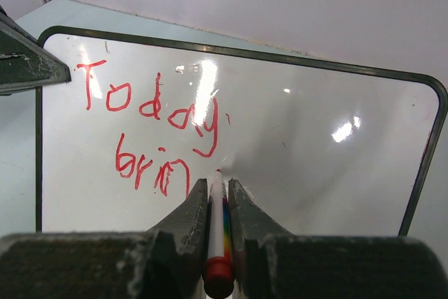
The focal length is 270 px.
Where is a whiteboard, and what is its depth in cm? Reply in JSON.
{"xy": [316, 129], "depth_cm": 19.3}
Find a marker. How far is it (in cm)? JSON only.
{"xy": [219, 275], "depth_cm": 7.1}
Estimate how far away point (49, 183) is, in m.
0.23
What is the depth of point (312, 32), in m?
0.49
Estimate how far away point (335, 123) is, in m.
0.19
